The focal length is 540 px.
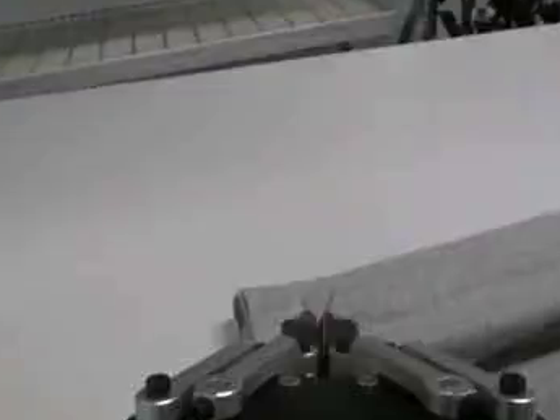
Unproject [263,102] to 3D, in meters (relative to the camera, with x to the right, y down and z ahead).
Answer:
(-0.016, -0.104, 0.519)

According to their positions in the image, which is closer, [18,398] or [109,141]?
[18,398]

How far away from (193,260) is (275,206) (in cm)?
7.0

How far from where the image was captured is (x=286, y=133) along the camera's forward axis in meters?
0.46

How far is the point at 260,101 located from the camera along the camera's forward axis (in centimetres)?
52.4

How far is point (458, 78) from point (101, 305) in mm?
402

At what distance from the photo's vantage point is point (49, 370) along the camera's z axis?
259 mm

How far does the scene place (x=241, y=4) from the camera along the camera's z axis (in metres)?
1.15

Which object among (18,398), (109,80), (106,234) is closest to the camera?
(18,398)

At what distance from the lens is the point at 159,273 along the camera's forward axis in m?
0.31

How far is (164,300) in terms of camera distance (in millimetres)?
293

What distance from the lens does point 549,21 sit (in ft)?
3.94

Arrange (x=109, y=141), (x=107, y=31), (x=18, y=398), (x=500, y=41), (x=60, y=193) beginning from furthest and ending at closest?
(x=107, y=31) > (x=500, y=41) > (x=109, y=141) > (x=60, y=193) > (x=18, y=398)

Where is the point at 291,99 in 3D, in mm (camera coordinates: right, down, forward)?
(11, -107, 517)

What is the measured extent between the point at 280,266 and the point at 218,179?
0.12 meters

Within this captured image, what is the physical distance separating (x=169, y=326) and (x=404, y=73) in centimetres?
38.4

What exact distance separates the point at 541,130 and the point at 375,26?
24.25 inches

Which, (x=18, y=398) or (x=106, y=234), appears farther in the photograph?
(x=106, y=234)

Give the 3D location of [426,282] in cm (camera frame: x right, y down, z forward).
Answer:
(7.5, 3.7, 27.5)

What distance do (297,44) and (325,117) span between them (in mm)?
522

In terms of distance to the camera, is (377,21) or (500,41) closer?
(500,41)

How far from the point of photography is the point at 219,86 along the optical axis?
56.5 cm

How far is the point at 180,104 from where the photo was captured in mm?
535
